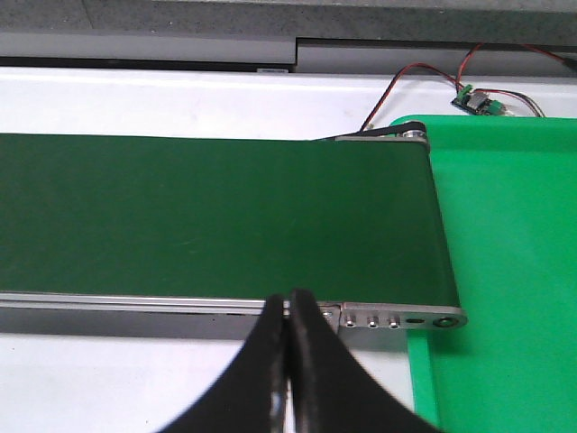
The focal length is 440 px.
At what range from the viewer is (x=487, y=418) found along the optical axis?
30.2cm

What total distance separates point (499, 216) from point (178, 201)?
0.928ft

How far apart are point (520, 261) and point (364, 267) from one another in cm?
16.2

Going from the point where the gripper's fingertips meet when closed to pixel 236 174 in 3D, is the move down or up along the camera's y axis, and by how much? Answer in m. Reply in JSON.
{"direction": "up", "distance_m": 0.057}

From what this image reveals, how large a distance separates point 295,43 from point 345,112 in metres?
0.104

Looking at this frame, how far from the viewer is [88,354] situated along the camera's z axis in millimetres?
334

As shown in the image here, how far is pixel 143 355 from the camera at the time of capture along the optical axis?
1.093 feet

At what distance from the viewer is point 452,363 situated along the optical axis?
32.5 centimetres

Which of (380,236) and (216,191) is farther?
(216,191)

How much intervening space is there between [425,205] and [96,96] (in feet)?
1.279

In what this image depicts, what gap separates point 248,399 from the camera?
0.223 ft

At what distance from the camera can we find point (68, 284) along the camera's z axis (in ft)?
0.972

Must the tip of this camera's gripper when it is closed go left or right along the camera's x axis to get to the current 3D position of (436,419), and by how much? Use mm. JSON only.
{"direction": "right", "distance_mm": 91}

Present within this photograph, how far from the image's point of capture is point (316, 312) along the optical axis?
3.92 inches

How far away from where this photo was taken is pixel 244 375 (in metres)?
0.075

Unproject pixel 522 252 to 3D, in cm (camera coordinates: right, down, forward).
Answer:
(20.2, 3.9, 38.1)

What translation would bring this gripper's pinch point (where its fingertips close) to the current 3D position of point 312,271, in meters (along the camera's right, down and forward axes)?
(0.015, 0.012, 0.185)

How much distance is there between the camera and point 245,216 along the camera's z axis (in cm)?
33.0

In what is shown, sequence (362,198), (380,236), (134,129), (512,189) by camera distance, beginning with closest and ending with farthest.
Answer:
(380,236), (362,198), (512,189), (134,129)

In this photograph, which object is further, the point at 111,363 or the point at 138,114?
the point at 138,114

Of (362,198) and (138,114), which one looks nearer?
(362,198)

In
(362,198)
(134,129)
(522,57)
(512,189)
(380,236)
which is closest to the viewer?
(380,236)

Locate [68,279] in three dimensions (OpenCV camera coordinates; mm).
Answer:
(-145, 49, 299)

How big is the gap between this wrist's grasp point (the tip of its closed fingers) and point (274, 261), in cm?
19.0

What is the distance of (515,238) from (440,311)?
0.505 ft

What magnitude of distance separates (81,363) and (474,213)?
0.349 meters

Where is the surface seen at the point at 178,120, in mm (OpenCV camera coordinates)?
(-118, -94, 489)
